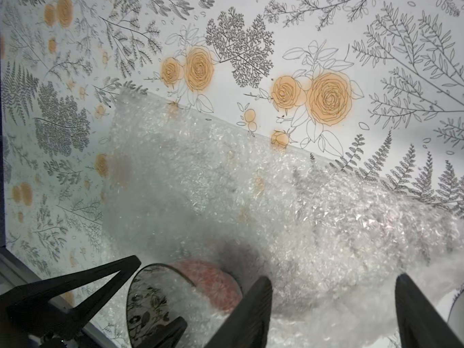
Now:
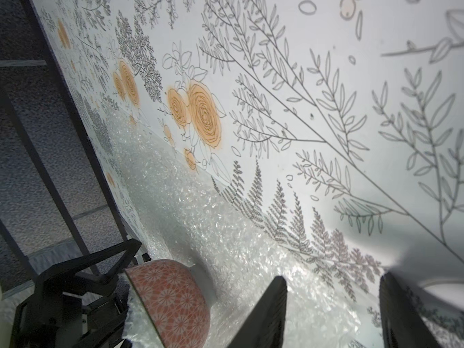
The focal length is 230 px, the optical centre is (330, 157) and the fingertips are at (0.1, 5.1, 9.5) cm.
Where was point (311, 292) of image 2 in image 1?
[426, 235]
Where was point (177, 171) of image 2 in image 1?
[247, 156]
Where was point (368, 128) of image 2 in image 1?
out of view
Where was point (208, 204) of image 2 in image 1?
[292, 183]
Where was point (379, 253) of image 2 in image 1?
out of view
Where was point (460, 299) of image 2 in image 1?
out of view
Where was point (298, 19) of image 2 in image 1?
out of view
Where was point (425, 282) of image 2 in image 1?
out of view
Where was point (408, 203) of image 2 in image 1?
out of view
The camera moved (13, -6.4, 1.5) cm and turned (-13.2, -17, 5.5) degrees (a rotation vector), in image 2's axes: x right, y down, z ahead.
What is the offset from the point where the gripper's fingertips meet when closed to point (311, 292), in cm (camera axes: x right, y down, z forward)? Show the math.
Same point in image 1: (426, 235)
Lens distortion: small
Without the rotation = (426, 235) rotated by (13.2, 17, -5.5) degrees = (519, 174)
Disparity in x = 519 - 311 = 208 px
Pixels from centre = 519 - 330 = 189 px
Depth = (focal length × move right - pixels from centre × move ahead) / disparity = (230 × 13 - 189 × 1.5) / 208 = (2990 - 283.5) / 208 = 2706.5 / 208 = 13.0 cm
Right of the camera ≈ -1.0 cm
Down from the camera ≈ 7.1 cm
From the fingertips = (right, down, depth) - fingertips = (-1.0, 7.1, 13.0) - (0.1, 5.1, 9.5) = (-1.1, 2.0, 3.5) cm
Between the fingers? no
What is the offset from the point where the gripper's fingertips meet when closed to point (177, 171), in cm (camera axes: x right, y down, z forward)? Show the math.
Same point in image 1: (247, 156)
Lens distortion: small
Without the rotation = (247, 156) rotated by (13.2, 17, -5.5) degrees = (315, 108)
Disparity in x = 315 - 177 = 138 px
Pixels from centre = 315 - 330 = -15 px
Depth = (focal length × move right - pixels from centre × move ahead) / disparity = (230 × 13 - (-15) × 1.5) / 138 = (2990 - (-22.5)) / 138 = 3012.5 / 138 = 21.8 cm
Right of the camera = (x - centre x) × depth / focal length = (177 - 330) × 21.8 / 230 = -14.5 cm
Down from the camera = (y - centre y) × depth / focal length = (171 - 157) × 21.8 / 230 = 1.3 cm
From the fingertips = (right, down, depth) - fingertips = (-14.5, 1.3, 21.8) - (0.1, 5.1, 9.5) = (-14.6, -3.8, 12.3) cm
Between the fingers? no
